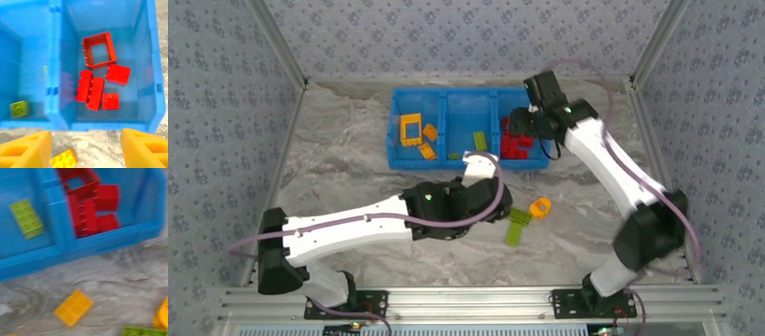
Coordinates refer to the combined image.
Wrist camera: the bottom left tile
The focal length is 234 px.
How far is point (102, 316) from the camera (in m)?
0.345
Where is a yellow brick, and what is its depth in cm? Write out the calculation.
Position in the image: (73, 307)
Edge pixels: (61, 320), (86, 296)
Size in the image = √((86 - 61)² + (320 - 296)²) = 35 px
Physical size ≈ 4.8 cm
Distance from the camera = focal length · physical size / size in the image = 234 · 4.8 / 35 = 32.1 cm
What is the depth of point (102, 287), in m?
0.364
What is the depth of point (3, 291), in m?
0.349
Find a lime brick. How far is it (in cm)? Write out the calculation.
Position in the image: (26, 218)
Edge pixels: (18, 201), (36, 236)
Size in the image = √((36 - 18)² + (236 - 201)²) = 39 px
Physical size ≈ 6.7 cm
Distance from the camera = focal length · physical size / size in the image = 234 · 6.7 / 39 = 40.2 cm
